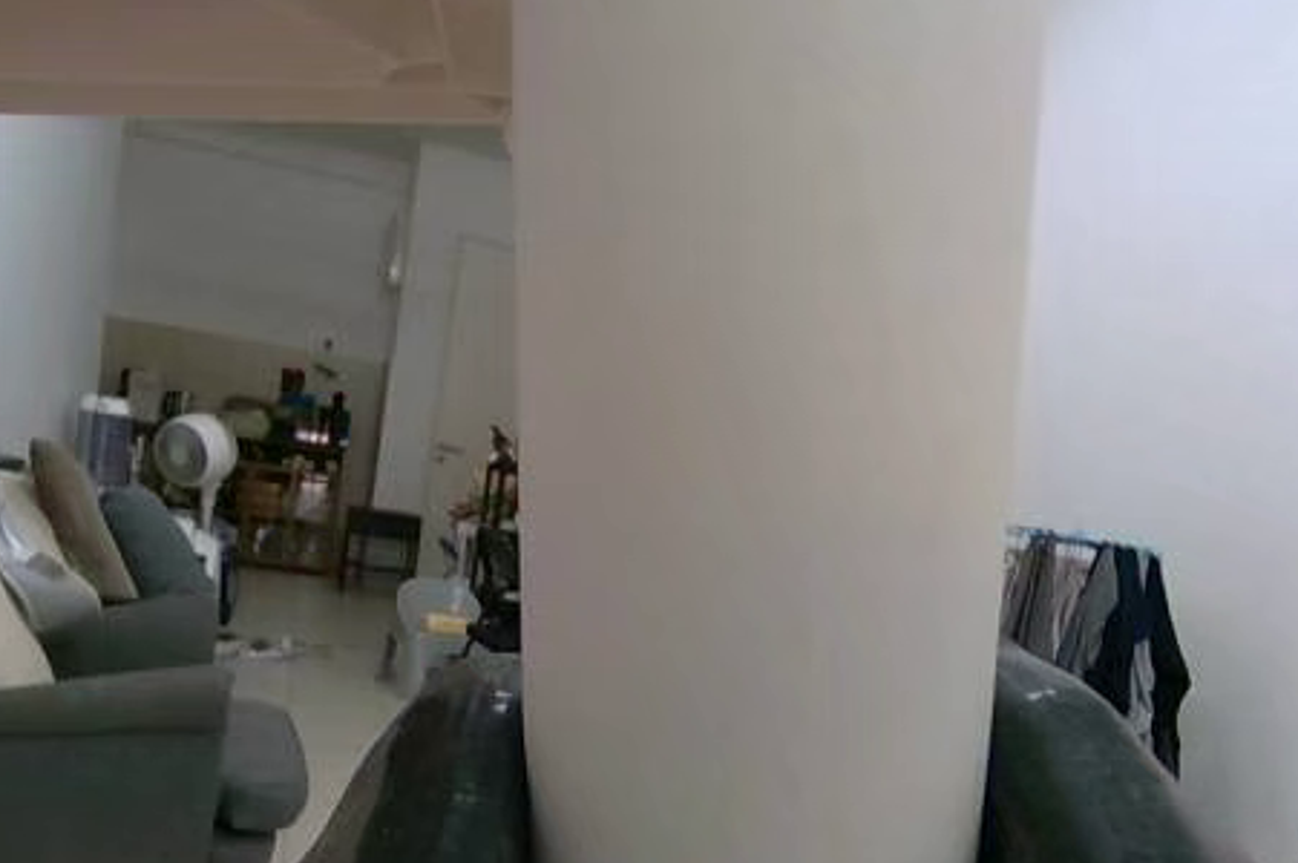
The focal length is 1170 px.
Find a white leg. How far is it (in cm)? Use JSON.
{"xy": [778, 125], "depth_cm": 5.9}
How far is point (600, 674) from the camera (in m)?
0.07
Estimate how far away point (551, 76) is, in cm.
6.4
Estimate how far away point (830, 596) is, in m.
0.06
